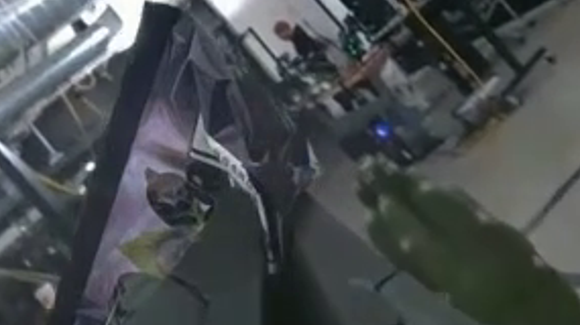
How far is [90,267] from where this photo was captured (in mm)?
112

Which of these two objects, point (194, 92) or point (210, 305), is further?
point (194, 92)

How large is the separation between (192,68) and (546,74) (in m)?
5.125

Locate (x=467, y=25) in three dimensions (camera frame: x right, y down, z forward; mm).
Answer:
(1320, -1050, 5155)

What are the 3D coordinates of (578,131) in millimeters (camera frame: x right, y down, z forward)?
(1484, -174, 3660)

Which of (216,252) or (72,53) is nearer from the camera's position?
(216,252)

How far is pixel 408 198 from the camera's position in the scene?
323 mm

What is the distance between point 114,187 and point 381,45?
511.8 centimetres

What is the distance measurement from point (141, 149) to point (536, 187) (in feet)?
11.777

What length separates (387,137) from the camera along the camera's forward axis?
513.4 cm

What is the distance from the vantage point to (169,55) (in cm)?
10.1

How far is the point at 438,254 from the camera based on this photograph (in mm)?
320

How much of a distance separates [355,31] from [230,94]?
5112 mm

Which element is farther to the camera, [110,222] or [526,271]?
[526,271]

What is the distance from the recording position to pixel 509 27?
210.84 inches

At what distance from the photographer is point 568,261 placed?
8.956ft

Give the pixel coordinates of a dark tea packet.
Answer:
(186,155)

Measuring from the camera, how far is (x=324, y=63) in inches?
200.68
